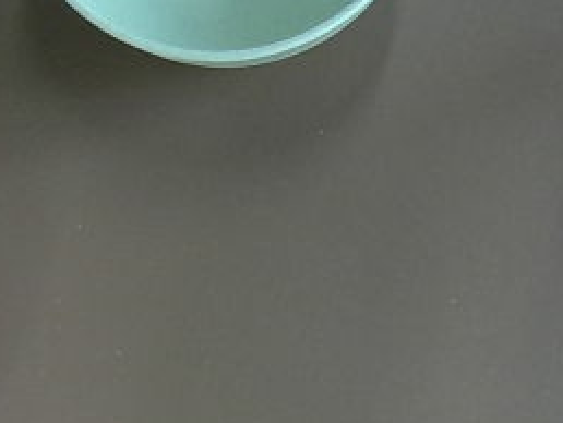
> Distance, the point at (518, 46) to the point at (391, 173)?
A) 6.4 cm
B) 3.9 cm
A) 6.4 cm
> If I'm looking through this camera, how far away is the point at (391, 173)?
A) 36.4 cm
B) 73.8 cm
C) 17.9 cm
A) 36.4 cm
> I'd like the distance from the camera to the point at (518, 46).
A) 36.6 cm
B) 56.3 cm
A) 36.6 cm
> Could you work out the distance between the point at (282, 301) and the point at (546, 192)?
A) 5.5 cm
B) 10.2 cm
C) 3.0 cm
B) 10.2 cm
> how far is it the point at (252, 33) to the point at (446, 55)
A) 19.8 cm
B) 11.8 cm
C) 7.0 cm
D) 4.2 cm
C) 7.0 cm
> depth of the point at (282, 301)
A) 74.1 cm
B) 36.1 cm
B) 36.1 cm
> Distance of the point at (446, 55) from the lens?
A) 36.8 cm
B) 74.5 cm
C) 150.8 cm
A) 36.8 cm
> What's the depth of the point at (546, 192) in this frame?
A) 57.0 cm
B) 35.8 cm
B) 35.8 cm
